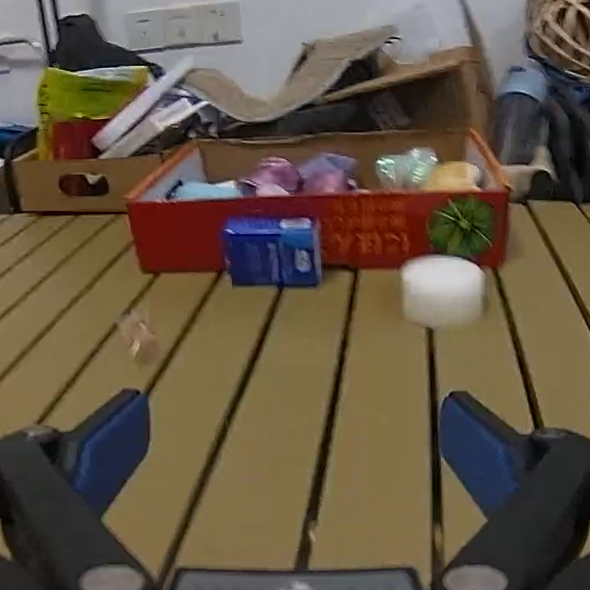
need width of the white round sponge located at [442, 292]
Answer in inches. 2.4 in
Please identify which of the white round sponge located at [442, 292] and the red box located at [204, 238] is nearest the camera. The white round sponge
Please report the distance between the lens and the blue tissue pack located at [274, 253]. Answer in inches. 19.1 in
